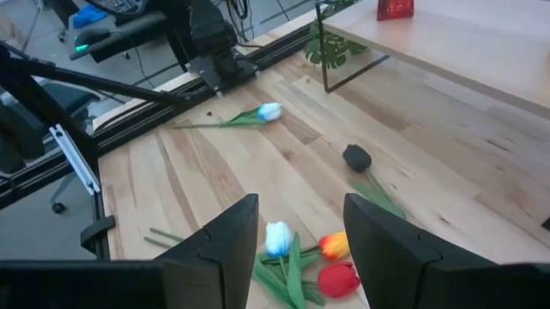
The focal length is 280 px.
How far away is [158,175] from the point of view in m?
0.54

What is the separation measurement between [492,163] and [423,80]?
21.4 centimetres

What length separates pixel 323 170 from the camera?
45.3cm

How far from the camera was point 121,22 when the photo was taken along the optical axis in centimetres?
103.6

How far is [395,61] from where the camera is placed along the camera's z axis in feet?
1.98

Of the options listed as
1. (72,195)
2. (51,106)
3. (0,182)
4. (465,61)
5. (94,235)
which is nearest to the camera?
(465,61)

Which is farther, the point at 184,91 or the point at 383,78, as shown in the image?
the point at 184,91

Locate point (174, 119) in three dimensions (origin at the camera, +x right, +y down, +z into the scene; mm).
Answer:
(-233, -83, 653)

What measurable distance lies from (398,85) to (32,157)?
64.95 inches

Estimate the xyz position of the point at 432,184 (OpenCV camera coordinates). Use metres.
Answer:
(0.220, 0.042, 0.392)

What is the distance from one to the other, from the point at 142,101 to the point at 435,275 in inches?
31.00

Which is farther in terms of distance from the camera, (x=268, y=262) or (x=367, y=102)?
(x=367, y=102)

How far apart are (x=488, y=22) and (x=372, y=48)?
0.483ft

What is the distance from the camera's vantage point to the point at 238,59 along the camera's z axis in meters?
0.69

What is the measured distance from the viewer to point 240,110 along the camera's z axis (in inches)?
24.15

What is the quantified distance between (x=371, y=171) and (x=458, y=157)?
12.5cm

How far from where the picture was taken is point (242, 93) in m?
0.66

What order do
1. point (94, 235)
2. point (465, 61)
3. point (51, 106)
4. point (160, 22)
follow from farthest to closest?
point (160, 22) > point (51, 106) > point (94, 235) > point (465, 61)

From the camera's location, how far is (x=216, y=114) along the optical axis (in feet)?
2.05

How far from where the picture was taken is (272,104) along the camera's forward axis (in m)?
0.55

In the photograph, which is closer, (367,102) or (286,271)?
(286,271)

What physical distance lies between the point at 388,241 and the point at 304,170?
390 mm

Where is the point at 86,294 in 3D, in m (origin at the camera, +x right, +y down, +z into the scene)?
(-0.025, 0.018, 0.036)
